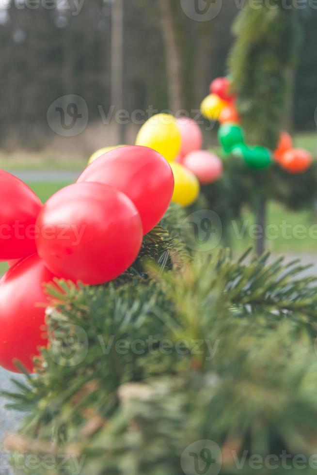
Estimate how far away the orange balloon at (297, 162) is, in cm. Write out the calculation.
Endpoints: (278, 160), (312, 160)
Actual size ≈ 25.2 cm
Size in the image = 312 - 278 = 34 px
Focal length ≈ 530 px
Depth = focal length × actual size / size in the image = 530 × 25.2 / 34 = 392.8 cm
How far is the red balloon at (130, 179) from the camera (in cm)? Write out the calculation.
Endpoints: (94, 159), (163, 215)
Actual size ≈ 16.4 cm
Size in the image = √((163 - 94)² + (215 - 159)²) = 89 px
Depth = focal length × actual size / size in the image = 530 × 16.4 / 89 = 97.7 cm
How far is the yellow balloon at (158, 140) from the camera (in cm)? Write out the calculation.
Endpoints: (140, 128), (180, 149)
Actual size ≈ 19.1 cm
Size in the image = √((180 - 140)² + (149 - 128)²) = 45 px
Depth = focal length × actual size / size in the image = 530 × 19.1 / 45 = 225.0 cm
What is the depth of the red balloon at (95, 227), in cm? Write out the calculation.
Endpoints: (35, 233), (143, 233)
Actual size ≈ 16.6 cm
Size in the image = 143 - 35 = 108 px
Depth = focal length × actual size / size in the image = 530 × 16.6 / 108 = 81.5 cm
